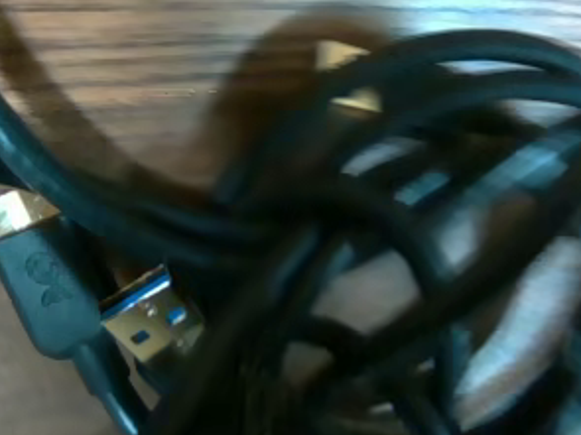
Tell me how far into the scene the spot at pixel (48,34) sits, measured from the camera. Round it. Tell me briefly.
Somewhere near 4 in.
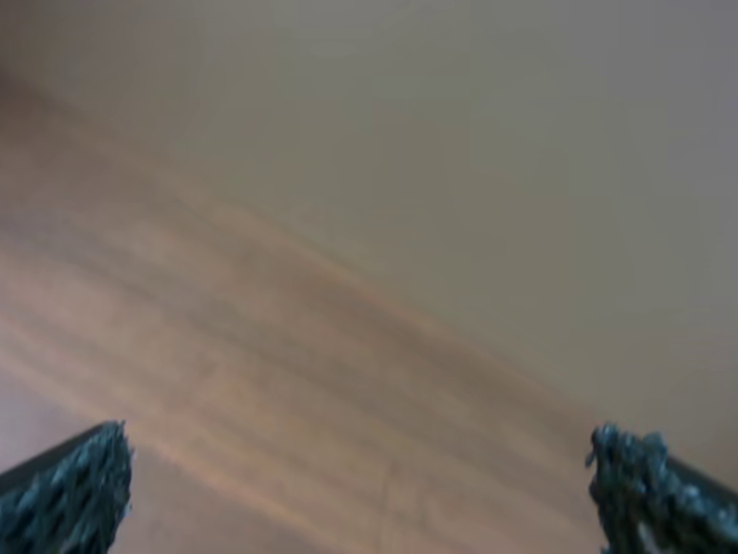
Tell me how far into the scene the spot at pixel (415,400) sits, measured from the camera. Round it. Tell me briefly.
Somewhere near 19 in.
